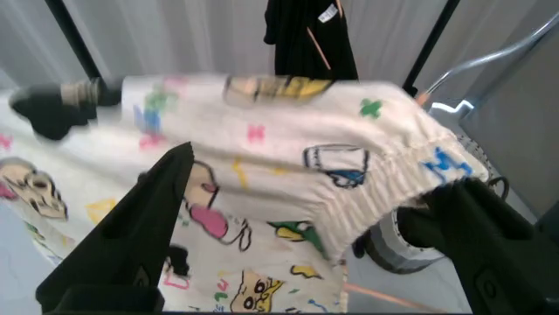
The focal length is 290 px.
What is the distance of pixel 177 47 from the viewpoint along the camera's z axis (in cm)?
115.9

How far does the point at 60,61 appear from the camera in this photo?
109.6 cm

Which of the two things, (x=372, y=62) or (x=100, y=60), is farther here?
(x=372, y=62)

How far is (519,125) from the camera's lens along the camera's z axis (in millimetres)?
1426

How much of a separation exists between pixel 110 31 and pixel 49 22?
7.26 inches

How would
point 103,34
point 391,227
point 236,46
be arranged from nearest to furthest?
point 391,227
point 103,34
point 236,46

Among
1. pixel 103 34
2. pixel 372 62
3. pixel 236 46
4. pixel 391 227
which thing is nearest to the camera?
pixel 391 227

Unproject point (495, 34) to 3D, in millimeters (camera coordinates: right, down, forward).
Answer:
(1082, -627, 1385)

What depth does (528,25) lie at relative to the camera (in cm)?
132.3

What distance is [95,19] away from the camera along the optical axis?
3.250ft

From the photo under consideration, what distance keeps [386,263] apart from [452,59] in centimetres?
112.9

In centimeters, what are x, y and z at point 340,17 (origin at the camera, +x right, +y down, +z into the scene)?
(10.9, -25.1, 49.0)

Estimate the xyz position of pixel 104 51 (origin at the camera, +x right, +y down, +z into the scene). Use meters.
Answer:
(-0.675, -0.426, 1.087)

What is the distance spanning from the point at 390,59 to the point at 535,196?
38.62 inches

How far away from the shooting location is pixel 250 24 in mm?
1142

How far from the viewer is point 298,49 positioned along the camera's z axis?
56.0 cm

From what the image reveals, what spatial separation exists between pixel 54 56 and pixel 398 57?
1.511 meters

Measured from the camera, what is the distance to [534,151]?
1.372 m

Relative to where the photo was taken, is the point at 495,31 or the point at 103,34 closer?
the point at 103,34

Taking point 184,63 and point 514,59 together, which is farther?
point 514,59

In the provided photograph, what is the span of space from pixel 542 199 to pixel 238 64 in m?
1.587

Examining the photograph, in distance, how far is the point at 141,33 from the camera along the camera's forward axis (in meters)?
1.078

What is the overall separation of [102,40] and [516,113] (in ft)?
6.348
